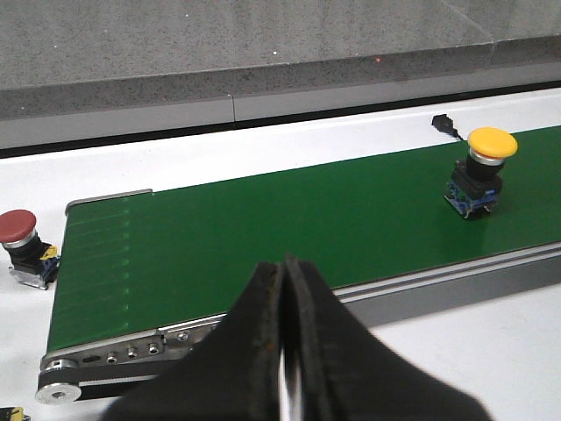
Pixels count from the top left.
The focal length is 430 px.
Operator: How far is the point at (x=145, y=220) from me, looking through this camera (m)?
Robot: I'd estimate 0.391 m.
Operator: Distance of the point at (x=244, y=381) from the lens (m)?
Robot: That's 0.061 m.
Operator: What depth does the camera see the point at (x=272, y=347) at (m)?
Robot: Estimated at 0.073 m.
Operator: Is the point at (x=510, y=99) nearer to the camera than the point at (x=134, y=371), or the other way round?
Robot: The point at (x=134, y=371) is in front.
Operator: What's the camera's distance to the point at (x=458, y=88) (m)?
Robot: Estimated at 0.663 m.
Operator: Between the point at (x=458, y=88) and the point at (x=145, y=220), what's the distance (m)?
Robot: roughly 0.513 m
